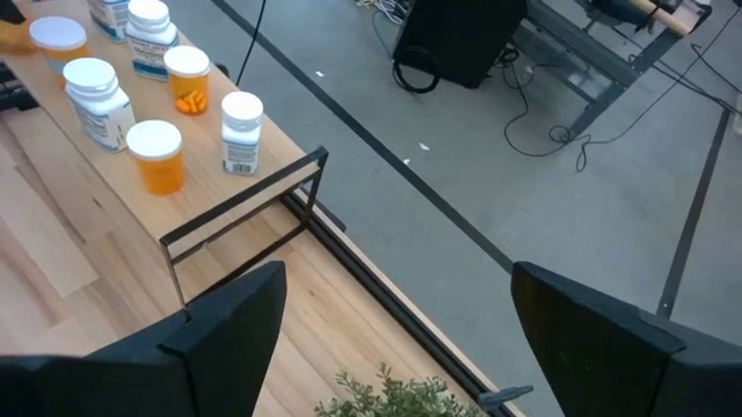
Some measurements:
### Given a maximum fingertip travel of 17 cm, is the white cap near [153, 134] out of reach of the gripper?
[a] No [b] Yes
[b]

### Along the image's horizontal axis, which side of the jaws does the white bottle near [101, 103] fall on?
[a] left [b] right
[a]

### So the gripper's too far from the white bottle — which way should it move in the image, up or down?
[a] down [b] up
[b]

### Would the gripper's fingertips be short of the white bottle after a 40 cm push forward?
[a] Yes [b] No
[b]

